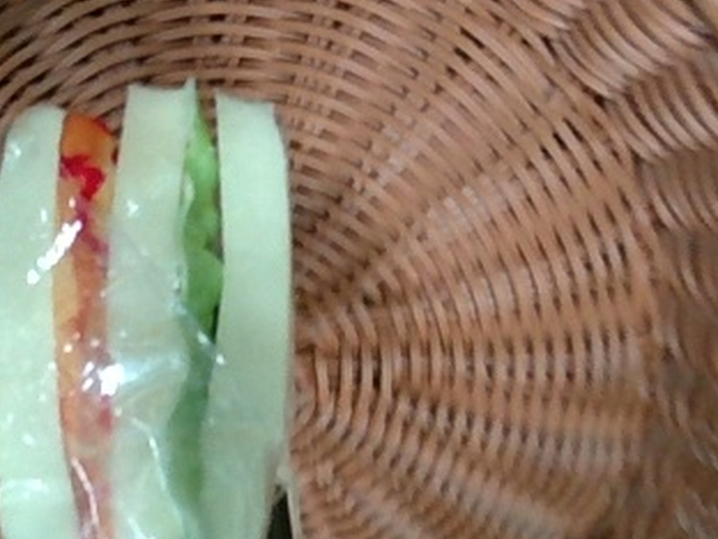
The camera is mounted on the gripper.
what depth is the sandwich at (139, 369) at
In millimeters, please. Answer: approximately 124 mm
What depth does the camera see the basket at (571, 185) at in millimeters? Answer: approximately 218 mm
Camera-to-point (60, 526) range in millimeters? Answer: approximately 121 mm
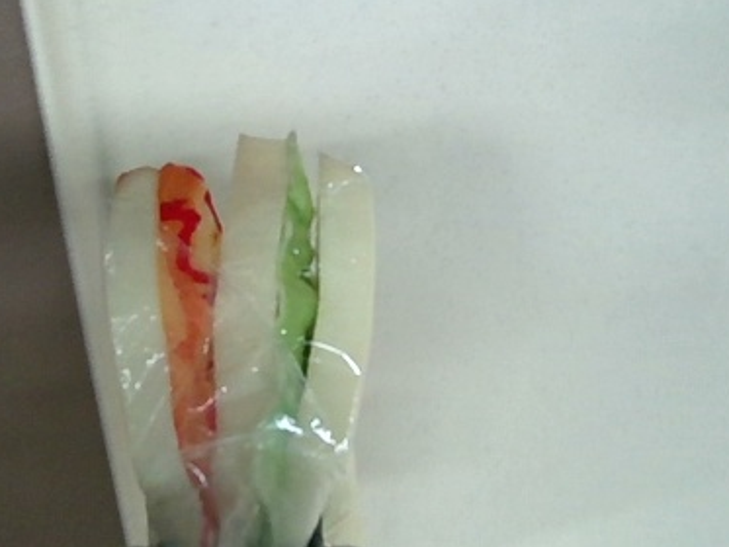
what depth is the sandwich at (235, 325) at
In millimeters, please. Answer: approximately 138 mm
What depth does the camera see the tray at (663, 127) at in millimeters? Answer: approximately 235 mm
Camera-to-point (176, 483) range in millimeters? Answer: approximately 126 mm
